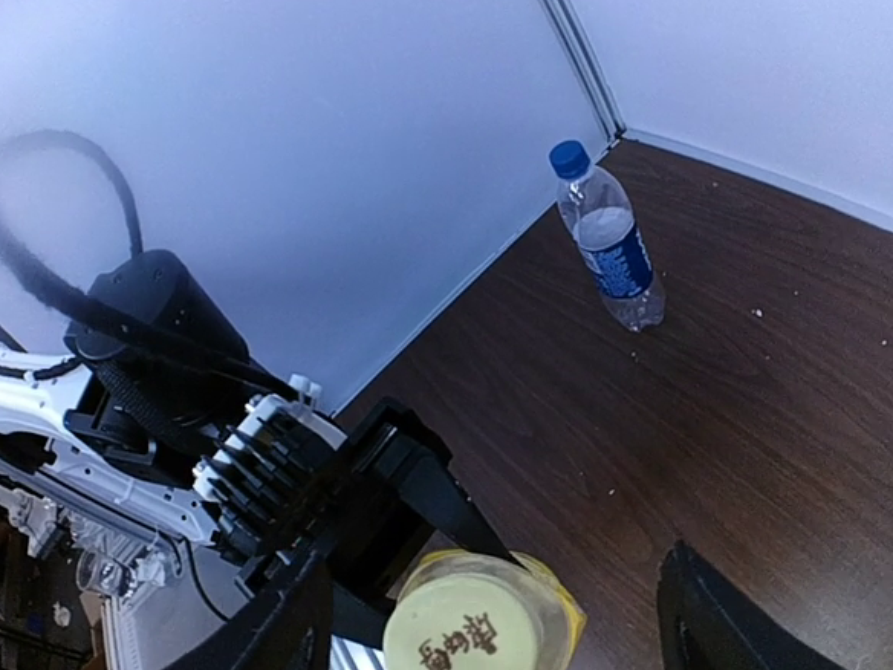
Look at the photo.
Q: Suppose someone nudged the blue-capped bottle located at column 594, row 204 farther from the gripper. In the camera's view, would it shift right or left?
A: right
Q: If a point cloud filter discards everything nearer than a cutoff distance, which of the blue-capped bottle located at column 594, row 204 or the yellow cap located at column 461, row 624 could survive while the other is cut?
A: the blue-capped bottle
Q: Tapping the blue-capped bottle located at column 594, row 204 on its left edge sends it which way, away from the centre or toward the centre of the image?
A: away from the centre
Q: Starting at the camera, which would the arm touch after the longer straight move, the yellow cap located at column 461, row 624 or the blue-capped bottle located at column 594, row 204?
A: the blue-capped bottle
